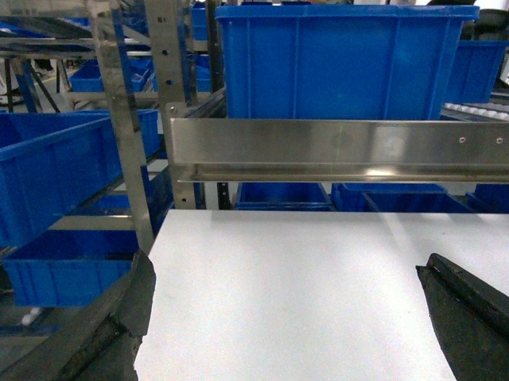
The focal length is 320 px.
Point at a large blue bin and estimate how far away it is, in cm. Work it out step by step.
Location: (305, 61)
Edges: (225, 61), (452, 63)
Size in the image = √((452 - 225)² + (63 - 61)²) = 227 px
Actual size ≈ 32.9 cm
Depth = focal length × actual size / size in the image = 320 × 32.9 / 227 = 46.4 cm
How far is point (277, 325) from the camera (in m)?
0.386
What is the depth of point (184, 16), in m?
0.555
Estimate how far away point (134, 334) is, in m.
0.085
